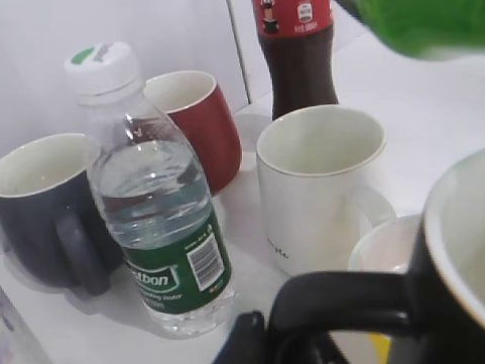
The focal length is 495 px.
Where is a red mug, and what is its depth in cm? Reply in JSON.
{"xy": [196, 113], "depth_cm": 39.1}
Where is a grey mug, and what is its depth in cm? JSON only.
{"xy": [39, 210], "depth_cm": 31.7}
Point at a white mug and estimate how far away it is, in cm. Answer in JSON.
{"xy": [318, 185], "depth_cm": 27.8}
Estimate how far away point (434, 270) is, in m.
0.091
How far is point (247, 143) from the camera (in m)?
0.501
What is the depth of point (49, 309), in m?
0.353
